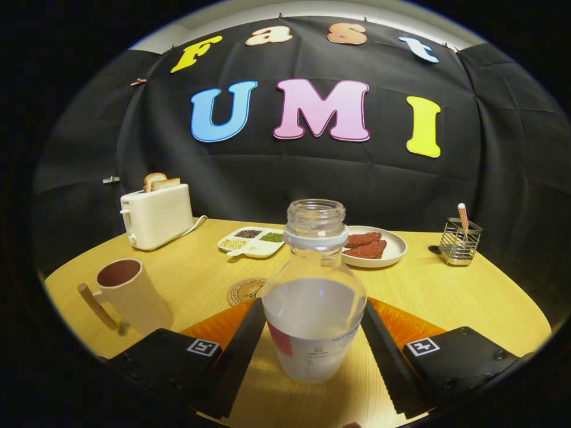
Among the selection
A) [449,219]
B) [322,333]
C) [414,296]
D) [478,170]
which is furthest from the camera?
[478,170]

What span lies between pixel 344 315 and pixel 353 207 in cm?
62.6

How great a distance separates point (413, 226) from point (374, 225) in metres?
0.169

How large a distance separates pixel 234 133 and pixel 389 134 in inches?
22.72

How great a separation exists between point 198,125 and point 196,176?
0.842 feet

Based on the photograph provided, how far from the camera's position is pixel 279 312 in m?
0.097

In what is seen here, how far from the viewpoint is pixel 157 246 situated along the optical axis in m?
0.440

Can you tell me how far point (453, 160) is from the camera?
540mm

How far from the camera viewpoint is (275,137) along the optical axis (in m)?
0.659

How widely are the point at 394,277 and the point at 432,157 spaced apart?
23.45 inches

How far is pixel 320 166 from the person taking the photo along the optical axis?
0.657 metres

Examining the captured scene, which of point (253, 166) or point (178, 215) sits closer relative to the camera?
point (178, 215)

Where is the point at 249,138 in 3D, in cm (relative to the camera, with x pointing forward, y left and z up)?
(67.7, 14.4, 32.5)

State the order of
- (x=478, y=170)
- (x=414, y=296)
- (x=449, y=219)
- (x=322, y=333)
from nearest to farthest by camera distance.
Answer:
(x=322, y=333) < (x=414, y=296) < (x=449, y=219) < (x=478, y=170)

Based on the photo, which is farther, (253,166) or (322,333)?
(253,166)

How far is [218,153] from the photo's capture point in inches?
28.09

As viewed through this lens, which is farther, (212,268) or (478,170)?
(478,170)

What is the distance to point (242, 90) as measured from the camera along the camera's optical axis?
62.9cm

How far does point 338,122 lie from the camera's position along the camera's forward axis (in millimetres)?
604

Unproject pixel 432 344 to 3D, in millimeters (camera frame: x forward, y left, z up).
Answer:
(50, -65, -70)

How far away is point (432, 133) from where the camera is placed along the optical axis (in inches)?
21.06

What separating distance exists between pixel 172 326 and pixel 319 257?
0.242 metres

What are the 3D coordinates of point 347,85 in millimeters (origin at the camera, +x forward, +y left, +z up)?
(556, -205, 562)
